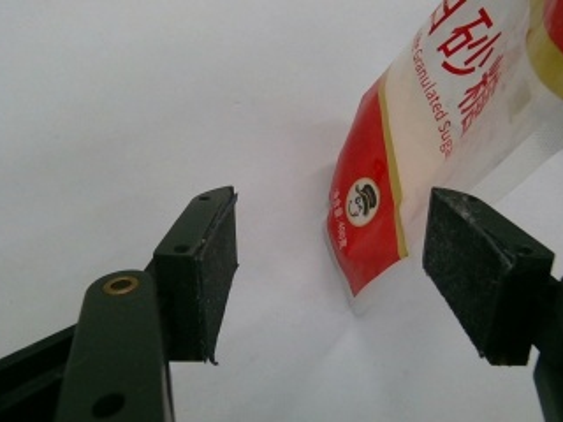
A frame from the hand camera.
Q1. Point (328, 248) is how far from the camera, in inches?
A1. Roughly 7.8 in

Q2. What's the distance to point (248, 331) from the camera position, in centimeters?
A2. Roughly 16.7 cm

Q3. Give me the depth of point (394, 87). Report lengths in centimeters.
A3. Roughly 15.9 cm

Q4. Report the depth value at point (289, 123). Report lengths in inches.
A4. Roughly 9.3 in

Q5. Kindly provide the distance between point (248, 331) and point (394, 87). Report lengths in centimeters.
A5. Roughly 12.2 cm

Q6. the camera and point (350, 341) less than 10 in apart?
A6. Yes

